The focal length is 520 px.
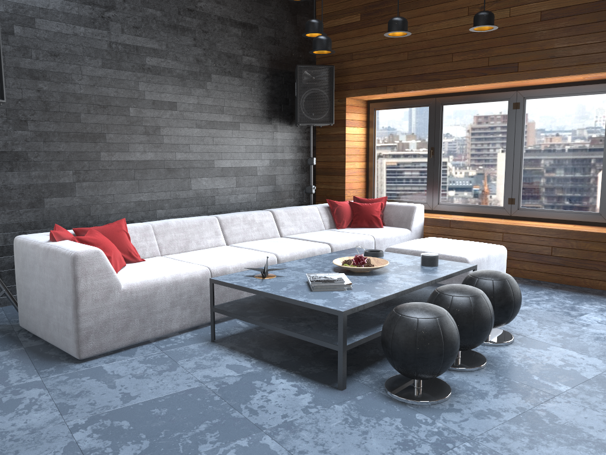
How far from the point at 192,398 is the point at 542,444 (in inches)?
65.1

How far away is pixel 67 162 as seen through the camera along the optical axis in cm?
461

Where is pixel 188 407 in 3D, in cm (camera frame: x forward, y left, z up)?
(259, 57, -89)

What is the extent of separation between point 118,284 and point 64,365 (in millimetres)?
558

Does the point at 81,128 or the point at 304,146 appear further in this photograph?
the point at 304,146

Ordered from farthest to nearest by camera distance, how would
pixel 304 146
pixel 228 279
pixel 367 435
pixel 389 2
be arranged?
pixel 304 146
pixel 389 2
pixel 228 279
pixel 367 435

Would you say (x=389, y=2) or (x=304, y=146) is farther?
(x=304, y=146)

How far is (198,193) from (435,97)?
9.90 feet

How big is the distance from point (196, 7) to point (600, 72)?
3.94m

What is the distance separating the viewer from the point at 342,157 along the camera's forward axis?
6.72 meters

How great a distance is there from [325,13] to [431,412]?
551 centimetres

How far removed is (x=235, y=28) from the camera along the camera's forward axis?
5.84 meters

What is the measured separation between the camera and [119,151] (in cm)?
496

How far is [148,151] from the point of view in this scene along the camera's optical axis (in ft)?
17.0

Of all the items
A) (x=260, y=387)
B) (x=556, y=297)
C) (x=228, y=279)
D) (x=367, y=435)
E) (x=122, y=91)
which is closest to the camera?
(x=367, y=435)

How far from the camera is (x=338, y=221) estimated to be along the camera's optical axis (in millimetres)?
5776

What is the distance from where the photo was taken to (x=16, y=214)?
4.34 metres

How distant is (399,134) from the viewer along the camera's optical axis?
6.66 meters

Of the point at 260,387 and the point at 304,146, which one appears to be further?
the point at 304,146

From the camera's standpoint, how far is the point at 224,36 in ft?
18.8

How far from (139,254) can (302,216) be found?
1938 mm

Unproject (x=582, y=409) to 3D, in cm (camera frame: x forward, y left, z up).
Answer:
(256, -136, -89)

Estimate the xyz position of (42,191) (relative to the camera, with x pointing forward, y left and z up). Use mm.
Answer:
(4483, 2222, 302)
